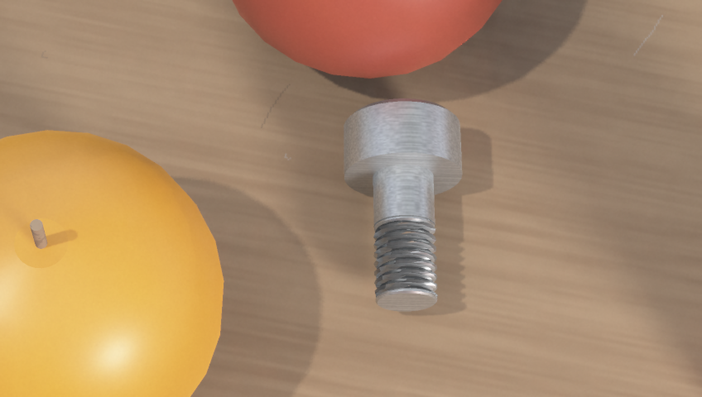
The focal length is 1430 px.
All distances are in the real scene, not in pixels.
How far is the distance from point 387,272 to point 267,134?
57 mm

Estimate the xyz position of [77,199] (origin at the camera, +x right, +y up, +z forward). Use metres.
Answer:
(-0.057, 0.000, 0.300)

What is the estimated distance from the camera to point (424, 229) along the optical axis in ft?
1.18

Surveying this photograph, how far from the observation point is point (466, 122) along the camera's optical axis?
15.51 inches

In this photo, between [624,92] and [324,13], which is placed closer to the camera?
[324,13]

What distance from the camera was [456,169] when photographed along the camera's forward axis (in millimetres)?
365

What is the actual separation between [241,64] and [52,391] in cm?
13.0

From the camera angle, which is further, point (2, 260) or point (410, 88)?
point (410, 88)

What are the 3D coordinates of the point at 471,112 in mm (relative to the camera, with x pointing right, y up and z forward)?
(33, 24, 395)

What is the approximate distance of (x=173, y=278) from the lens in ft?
1.00

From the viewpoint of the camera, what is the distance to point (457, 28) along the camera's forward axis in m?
0.35

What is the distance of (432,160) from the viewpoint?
1.179 feet

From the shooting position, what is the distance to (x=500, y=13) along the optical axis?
40.8cm

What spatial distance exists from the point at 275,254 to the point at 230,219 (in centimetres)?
1.5

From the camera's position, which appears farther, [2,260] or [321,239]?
[321,239]

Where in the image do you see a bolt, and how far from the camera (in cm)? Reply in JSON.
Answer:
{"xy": [402, 189], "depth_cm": 35.9}

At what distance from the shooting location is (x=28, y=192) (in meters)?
0.30

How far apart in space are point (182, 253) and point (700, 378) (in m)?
0.15
